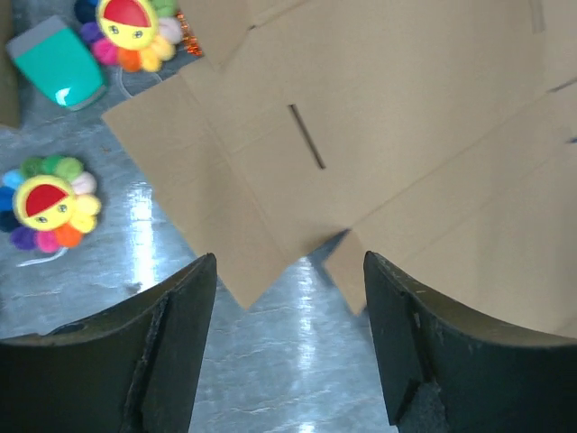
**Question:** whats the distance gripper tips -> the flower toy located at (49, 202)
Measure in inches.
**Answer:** 7.9 inches

